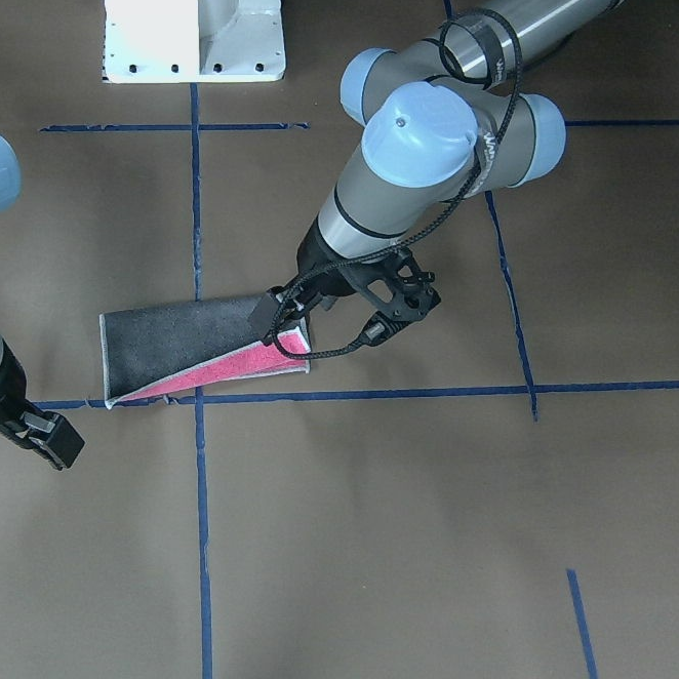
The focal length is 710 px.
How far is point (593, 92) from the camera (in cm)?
105.8
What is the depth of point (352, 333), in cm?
88.0
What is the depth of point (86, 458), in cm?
80.6
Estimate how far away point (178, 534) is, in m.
0.771
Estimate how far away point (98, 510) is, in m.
0.781
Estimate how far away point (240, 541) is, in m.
0.774
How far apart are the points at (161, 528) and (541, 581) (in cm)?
41.4
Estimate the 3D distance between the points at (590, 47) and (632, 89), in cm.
9.2
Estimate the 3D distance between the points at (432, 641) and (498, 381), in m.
0.309
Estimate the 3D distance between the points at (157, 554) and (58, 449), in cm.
22.3
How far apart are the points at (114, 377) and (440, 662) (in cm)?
46.5
